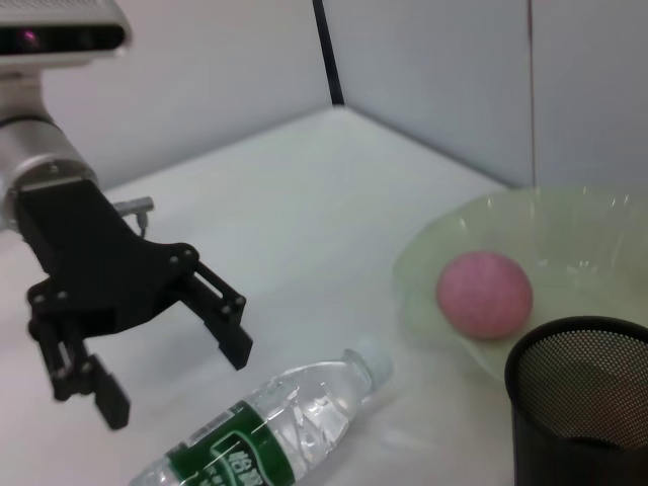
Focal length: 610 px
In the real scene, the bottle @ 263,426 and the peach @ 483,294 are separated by 17.3 centimetres, point to point.
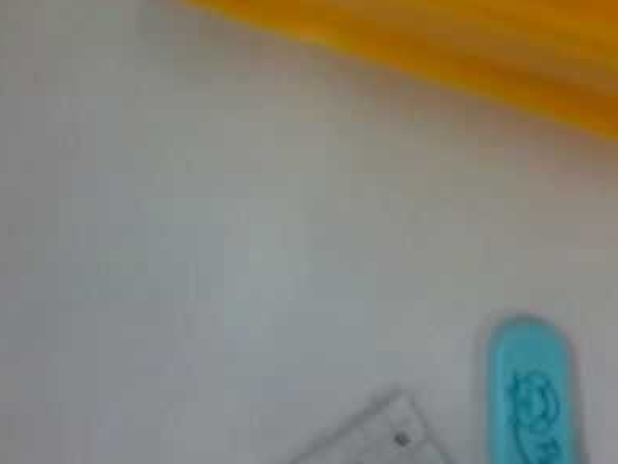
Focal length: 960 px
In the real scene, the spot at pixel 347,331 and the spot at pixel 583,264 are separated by 4.8 centimetres, point to point.
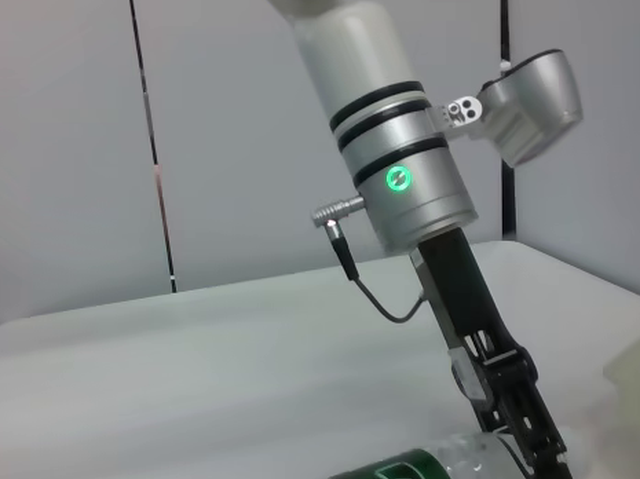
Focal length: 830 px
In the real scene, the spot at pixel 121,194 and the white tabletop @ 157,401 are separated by 31.9 centimetres, point to point.
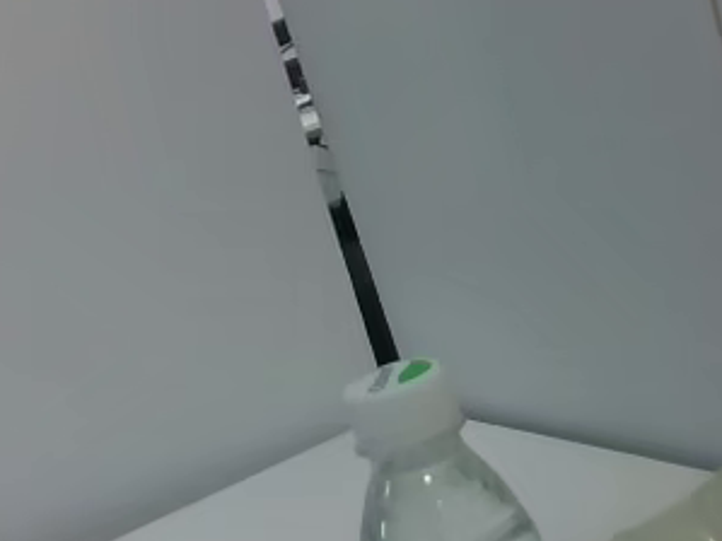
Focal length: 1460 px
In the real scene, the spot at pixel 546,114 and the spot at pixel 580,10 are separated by 7.0 centimetres, point to point.
